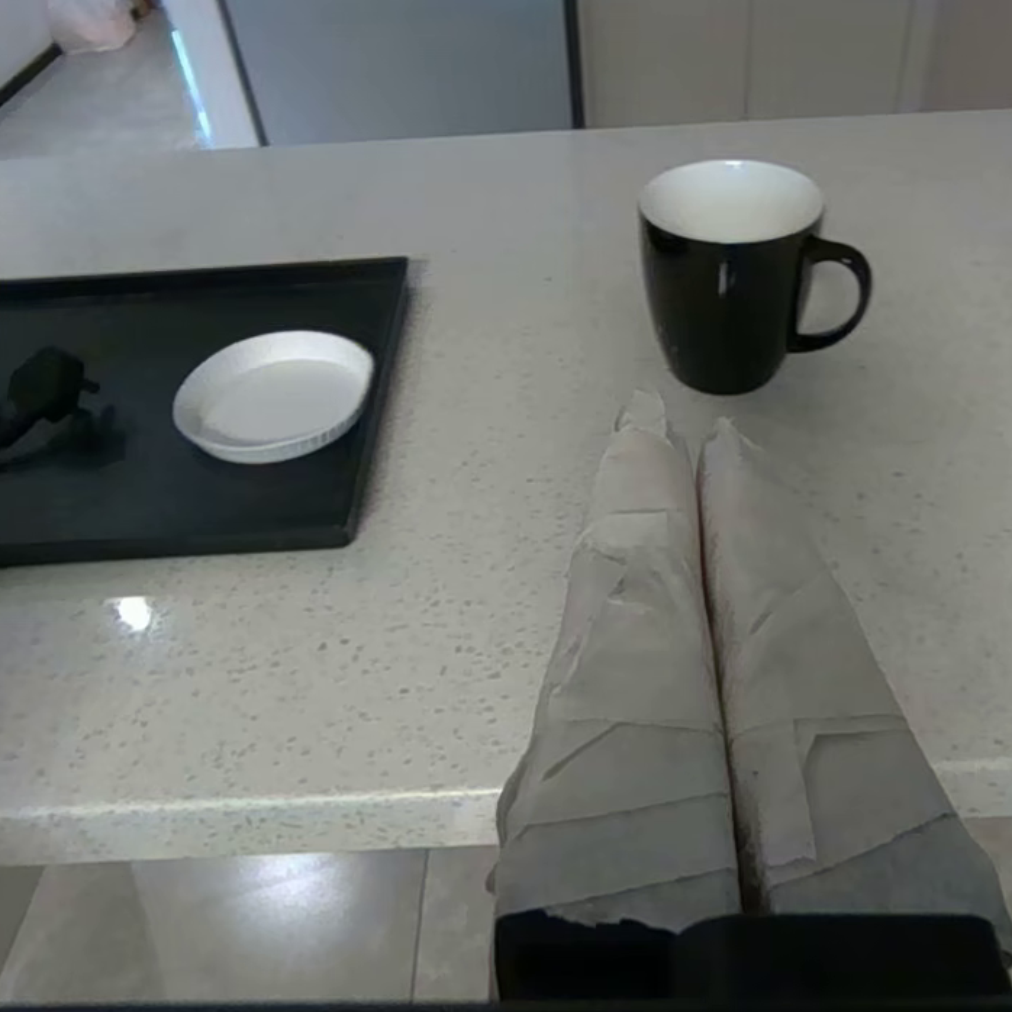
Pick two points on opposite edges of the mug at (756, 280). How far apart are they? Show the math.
Physical size ≈ 11.2 cm
Opposite edges: (727, 159), (779, 369)
Size in pixels = √((779 − 727)² + (369 − 159)²) = 216 px
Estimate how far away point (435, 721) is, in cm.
35.3
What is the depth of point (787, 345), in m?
0.486
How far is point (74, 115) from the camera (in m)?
3.043
